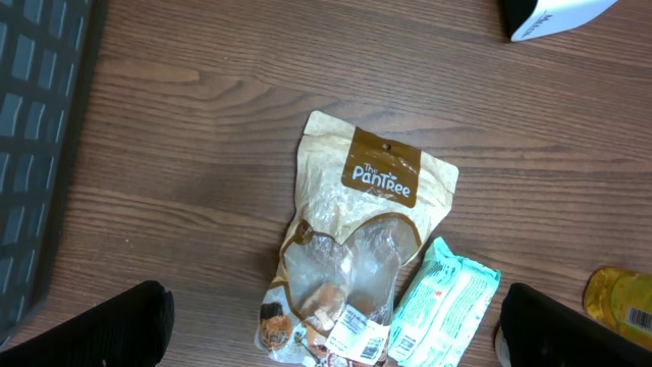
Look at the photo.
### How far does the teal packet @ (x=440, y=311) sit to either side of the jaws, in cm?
Right by 10.5 centimetres

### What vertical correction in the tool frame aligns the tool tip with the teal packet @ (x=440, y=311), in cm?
Down by 16.6 centimetres

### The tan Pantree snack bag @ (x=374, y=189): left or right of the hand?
Right

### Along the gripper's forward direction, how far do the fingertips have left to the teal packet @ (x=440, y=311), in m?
~0.151 metres

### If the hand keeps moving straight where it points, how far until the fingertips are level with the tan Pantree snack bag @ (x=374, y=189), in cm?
~18.4 centimetres

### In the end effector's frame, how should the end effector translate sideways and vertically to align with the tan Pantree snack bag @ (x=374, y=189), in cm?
Right by 4.1 centimetres / down by 5.7 centimetres

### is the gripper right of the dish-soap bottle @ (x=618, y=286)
No

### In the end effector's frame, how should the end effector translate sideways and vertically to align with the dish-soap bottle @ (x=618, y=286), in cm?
Right by 27.8 centimetres / down by 15.3 centimetres

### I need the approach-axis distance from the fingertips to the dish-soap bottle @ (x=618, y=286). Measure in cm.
~16.8 centimetres

